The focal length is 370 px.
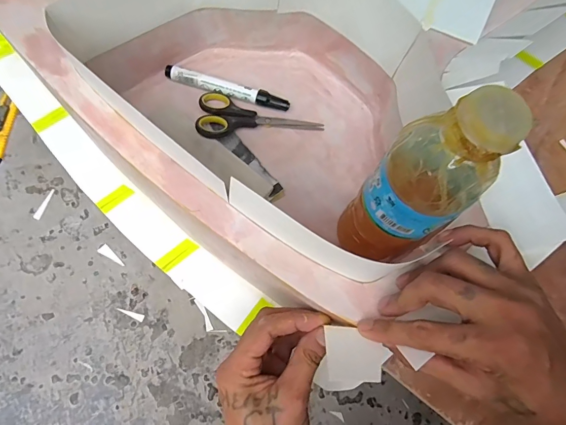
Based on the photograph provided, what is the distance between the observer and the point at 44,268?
610 millimetres

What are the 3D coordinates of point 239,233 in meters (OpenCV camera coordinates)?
(-0.035, 0.016, 0.284)

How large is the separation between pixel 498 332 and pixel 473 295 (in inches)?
0.89

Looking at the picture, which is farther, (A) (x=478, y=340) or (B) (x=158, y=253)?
(B) (x=158, y=253)

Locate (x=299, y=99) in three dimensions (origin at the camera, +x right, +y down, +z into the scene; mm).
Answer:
(17, -130, 424)

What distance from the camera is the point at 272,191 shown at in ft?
1.237

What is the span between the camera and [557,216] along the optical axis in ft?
0.972

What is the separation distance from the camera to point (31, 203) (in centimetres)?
64.7

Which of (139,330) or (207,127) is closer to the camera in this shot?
(207,127)

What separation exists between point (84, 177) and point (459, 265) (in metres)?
0.396

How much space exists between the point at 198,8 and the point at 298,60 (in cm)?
13.1

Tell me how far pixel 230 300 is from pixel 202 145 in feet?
0.548

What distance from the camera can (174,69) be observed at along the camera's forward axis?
1.325 ft

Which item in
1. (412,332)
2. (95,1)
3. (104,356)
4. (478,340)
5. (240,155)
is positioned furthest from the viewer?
(104,356)

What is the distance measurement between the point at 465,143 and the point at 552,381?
140 millimetres

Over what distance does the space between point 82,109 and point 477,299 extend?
0.326 m

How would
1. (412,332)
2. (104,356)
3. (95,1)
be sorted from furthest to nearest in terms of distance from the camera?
1. (104,356)
2. (95,1)
3. (412,332)

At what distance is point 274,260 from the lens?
0.281m

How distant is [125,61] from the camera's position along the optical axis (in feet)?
1.223

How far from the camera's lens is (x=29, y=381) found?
1.814ft

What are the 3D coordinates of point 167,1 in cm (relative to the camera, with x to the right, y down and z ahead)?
(-11.2, -20.3, 34.7)

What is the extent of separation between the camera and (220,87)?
405 millimetres

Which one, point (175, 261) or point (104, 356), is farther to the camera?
point (104, 356)
